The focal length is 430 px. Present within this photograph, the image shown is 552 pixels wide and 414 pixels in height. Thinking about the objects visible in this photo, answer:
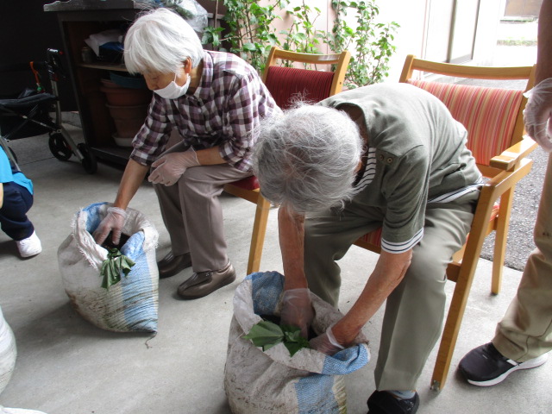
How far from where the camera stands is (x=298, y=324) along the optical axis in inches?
48.6

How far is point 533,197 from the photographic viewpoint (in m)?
2.63

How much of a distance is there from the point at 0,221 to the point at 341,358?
1851 mm

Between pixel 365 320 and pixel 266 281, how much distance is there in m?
0.34

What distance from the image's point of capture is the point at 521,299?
4.33 feet

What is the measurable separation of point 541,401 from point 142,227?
4.74ft

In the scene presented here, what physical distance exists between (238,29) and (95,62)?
3.53 ft

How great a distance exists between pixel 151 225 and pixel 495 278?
1.37 metres

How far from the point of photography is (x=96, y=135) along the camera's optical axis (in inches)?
130

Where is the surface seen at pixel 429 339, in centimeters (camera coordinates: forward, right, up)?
(118, 42, -36)

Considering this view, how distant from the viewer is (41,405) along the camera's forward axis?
135 centimetres

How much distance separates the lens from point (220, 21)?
109 inches

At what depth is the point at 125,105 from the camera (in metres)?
3.06

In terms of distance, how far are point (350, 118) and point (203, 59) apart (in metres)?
0.83

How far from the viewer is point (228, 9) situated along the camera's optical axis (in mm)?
2691

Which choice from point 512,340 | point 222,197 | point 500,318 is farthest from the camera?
point 222,197

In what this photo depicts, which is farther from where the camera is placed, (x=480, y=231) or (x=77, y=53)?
(x=77, y=53)

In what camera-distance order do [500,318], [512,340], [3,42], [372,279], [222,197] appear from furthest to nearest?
1. [3,42]
2. [222,197]
3. [500,318]
4. [512,340]
5. [372,279]

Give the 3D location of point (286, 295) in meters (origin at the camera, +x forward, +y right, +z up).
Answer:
(1.29, 0.03, -0.26)

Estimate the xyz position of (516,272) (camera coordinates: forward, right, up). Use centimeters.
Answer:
(191, 106, -29)

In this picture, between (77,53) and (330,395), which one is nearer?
(330,395)

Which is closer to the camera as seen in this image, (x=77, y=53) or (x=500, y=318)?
(x=500, y=318)

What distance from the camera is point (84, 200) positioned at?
9.14 ft
